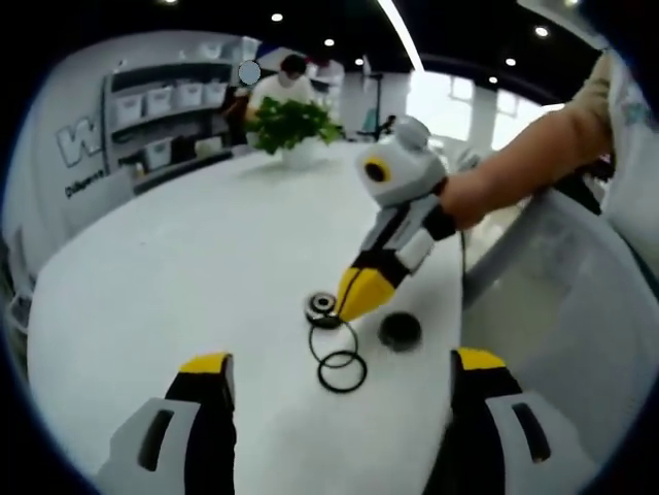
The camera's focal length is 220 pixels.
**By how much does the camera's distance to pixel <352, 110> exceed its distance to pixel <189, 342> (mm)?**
~4066 millimeters

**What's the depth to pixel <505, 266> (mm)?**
~240 millimeters

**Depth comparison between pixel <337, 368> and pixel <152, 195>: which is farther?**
Pixel <152, 195>

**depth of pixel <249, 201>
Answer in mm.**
~521 millimeters

